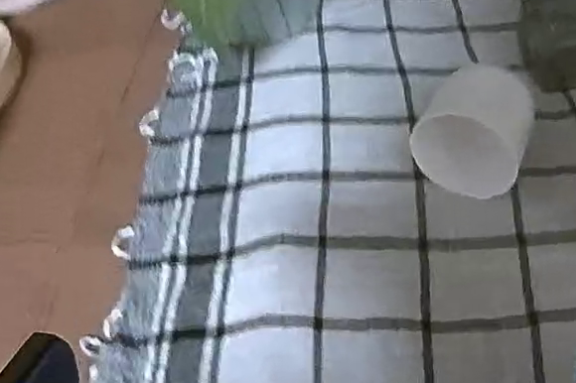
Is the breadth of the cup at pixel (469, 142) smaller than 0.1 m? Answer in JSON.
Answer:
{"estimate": true}
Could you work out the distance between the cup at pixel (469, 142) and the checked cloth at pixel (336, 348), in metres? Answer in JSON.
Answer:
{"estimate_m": 0.140}
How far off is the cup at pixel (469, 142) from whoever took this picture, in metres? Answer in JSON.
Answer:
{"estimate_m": 0.349}
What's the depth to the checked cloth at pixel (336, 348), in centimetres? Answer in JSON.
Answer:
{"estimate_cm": 32.6}
